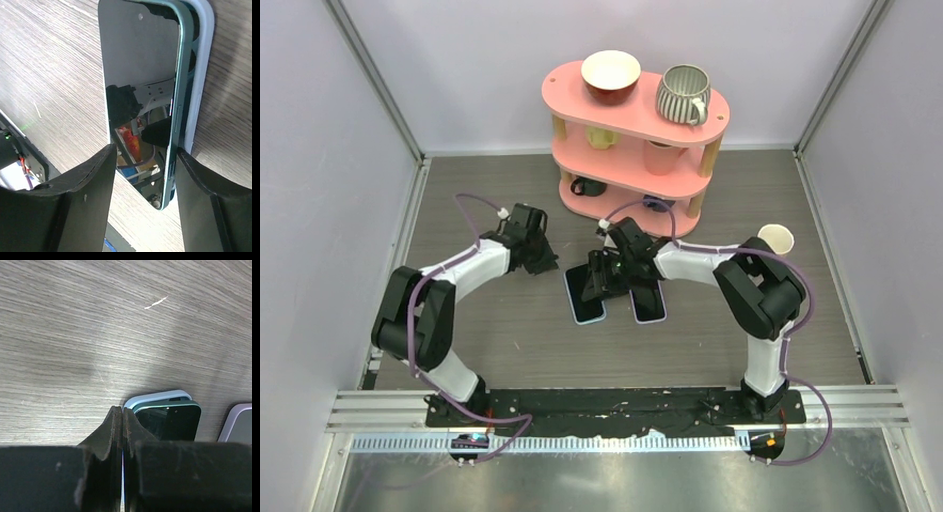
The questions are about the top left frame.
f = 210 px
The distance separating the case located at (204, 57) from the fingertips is 76 mm.
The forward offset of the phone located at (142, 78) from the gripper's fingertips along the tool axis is 20 mm.
